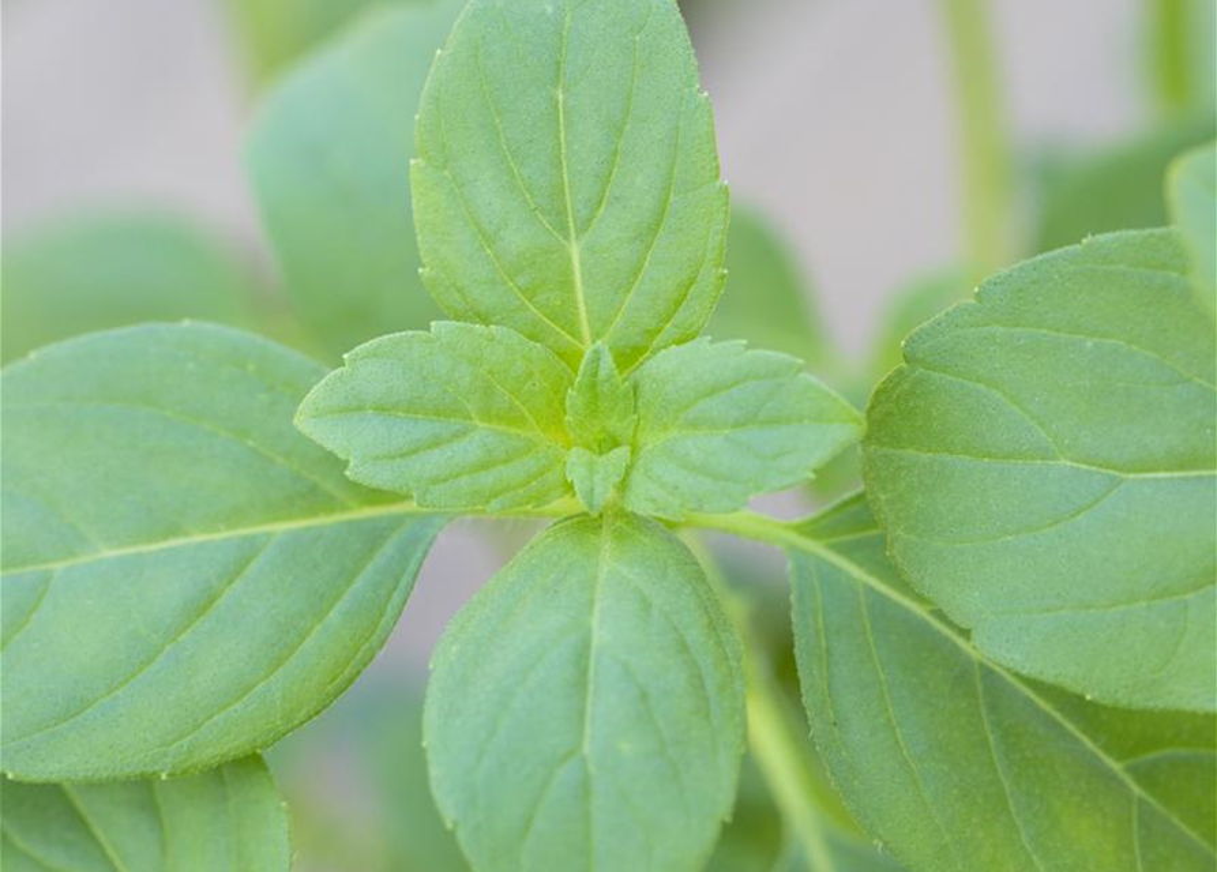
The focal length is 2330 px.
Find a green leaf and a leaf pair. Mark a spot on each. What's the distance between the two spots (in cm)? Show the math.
Green leaf: pixel (1063, 472), depth ~ 13.1 cm
Leaf pair: pixel (588, 440), depth ~ 14.1 cm
Difference across the image ~ 2.7 cm
Depth difference = 14.1 - 13.1 = 1.0 cm
Straight-line distance = sqrt(difference across the image**2 + depth difference**2) = sqrt(2.7**2 + 1.0**2) = 2.9 cm
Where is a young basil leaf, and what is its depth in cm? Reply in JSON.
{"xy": [449, 417], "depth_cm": 13.6}
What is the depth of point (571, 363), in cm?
14.3
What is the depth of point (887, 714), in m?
0.139
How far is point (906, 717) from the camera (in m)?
0.139
